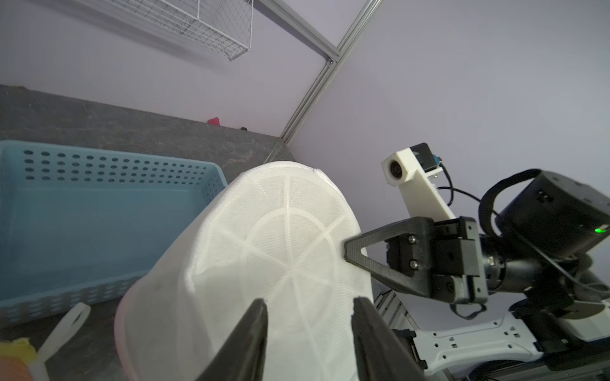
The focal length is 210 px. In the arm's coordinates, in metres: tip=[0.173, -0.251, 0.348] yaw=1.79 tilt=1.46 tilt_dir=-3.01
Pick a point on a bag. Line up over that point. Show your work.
Bag: pixel (280, 250)
Spot straight below the gripper: below the picture
Offset right in the picture ≈ 0.001 m
Offset up in the picture ≈ 0.054 m
Picture right, in the arm's axes = (cos(yaw), sin(yaw)) = (cos(1.79), sin(1.79)) = (-0.217, 0.976)
Picture up, in the arm's axes = (-sin(yaw), cos(yaw)) = (-0.976, -0.217)
Move = offset right * picture right + offset up * picture up = 0.001 * (-0.217, 0.976) + 0.054 * (-0.976, -0.217) = (-0.053, -0.011) m
Goal = tip + move = (0.173, -0.251) + (-0.053, -0.011) = (0.120, -0.262) m
Distance to move = sqrt((-0.053)^2 + (-0.011)^2) = 0.054 m
Lined up before moving (within 0.02 m)? 0.054 >= 0.02, so no
